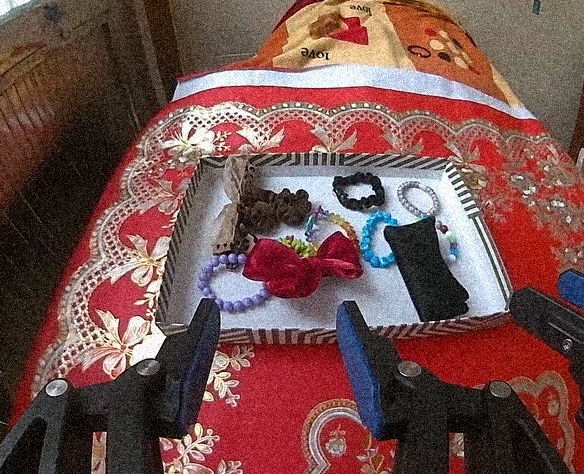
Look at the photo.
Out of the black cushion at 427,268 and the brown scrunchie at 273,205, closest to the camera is the black cushion.
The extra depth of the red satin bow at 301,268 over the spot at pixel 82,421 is 21 centimetres.
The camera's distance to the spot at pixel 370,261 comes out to 32 centimetres.
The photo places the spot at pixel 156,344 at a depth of 26 centimetres.
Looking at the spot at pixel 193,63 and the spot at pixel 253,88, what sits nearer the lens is the spot at pixel 253,88.
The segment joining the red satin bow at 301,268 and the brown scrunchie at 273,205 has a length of 10 centimetres.
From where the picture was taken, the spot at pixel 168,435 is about 6 centimetres away.
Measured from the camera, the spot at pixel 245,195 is 34 centimetres away.
